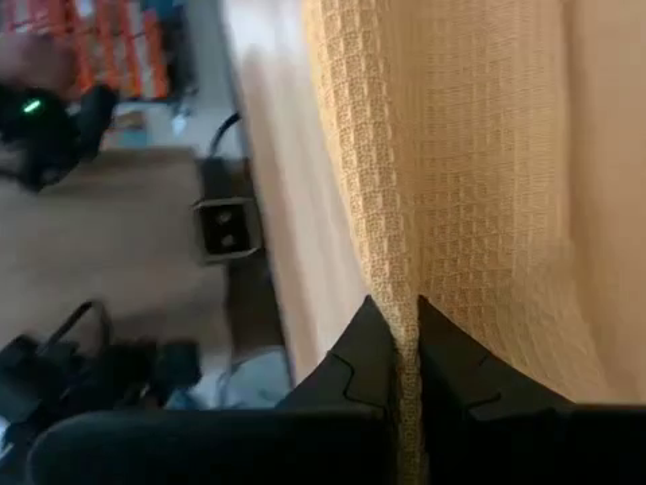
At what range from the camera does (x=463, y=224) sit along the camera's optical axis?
4.79 inches

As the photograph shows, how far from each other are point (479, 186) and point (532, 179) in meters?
0.01

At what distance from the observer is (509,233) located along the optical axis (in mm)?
120

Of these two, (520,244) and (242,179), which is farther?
(242,179)

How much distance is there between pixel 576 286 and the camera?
0.12 m

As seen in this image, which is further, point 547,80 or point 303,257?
point 303,257

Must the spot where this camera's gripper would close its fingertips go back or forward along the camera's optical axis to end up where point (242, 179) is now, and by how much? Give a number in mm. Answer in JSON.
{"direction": "forward", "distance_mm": 253}

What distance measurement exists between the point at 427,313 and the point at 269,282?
0.28 metres

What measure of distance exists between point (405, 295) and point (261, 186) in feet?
0.89

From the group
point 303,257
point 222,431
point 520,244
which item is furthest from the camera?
point 303,257

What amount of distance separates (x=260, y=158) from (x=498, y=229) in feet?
0.82

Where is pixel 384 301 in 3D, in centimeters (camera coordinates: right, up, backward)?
(1.3, -1.2, -8.9)

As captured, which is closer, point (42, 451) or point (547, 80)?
point (42, 451)

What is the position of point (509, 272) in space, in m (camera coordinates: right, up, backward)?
(0.053, -0.009, -0.120)

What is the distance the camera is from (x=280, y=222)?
324 mm

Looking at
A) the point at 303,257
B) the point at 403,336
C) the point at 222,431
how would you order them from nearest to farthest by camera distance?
the point at 222,431 → the point at 403,336 → the point at 303,257

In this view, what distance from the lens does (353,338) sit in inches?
3.13

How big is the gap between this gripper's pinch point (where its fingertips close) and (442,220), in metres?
0.03

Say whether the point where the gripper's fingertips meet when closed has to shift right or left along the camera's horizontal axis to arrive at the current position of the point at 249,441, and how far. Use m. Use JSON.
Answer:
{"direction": "left", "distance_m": 0.025}

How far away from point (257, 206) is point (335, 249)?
11.8cm

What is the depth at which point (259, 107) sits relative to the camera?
330 millimetres

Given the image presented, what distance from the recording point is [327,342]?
280mm

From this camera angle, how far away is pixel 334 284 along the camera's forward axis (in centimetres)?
26.1

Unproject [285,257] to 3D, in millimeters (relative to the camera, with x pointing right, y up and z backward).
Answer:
(-26, -11, -322)

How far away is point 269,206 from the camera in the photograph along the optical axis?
1.109 feet

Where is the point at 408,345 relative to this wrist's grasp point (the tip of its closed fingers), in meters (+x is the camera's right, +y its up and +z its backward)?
(-0.002, -0.002, 0.021)

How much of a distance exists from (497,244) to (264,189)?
0.800ft
